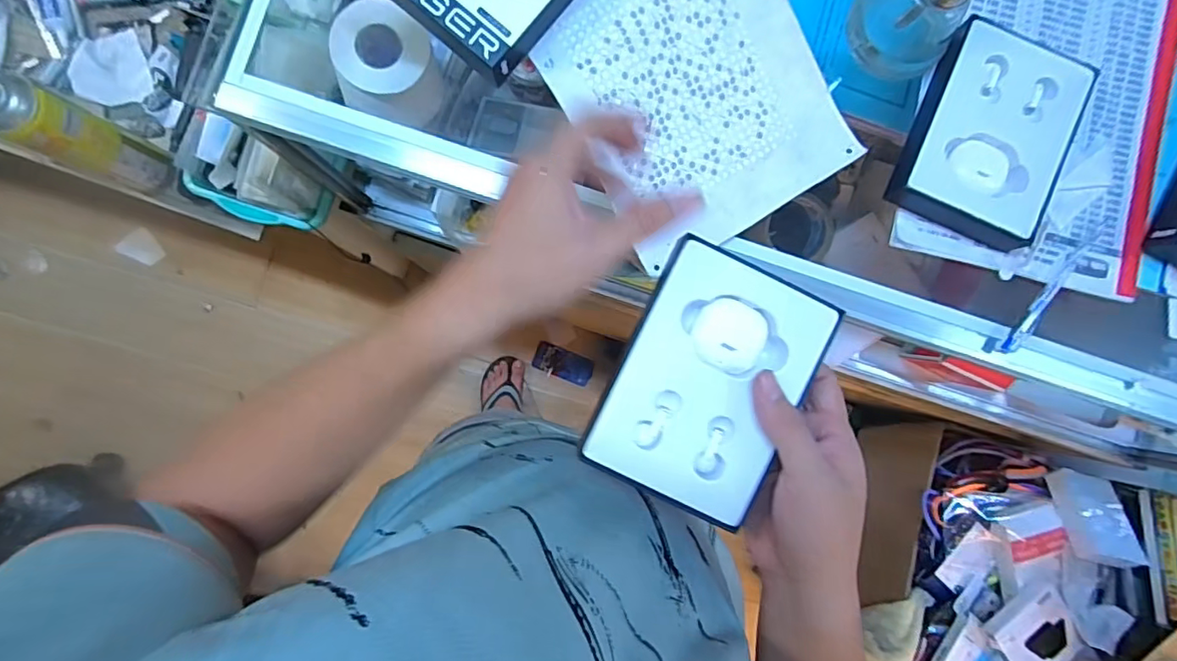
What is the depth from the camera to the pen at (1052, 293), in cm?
46.5
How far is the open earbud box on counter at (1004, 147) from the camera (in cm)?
45.0
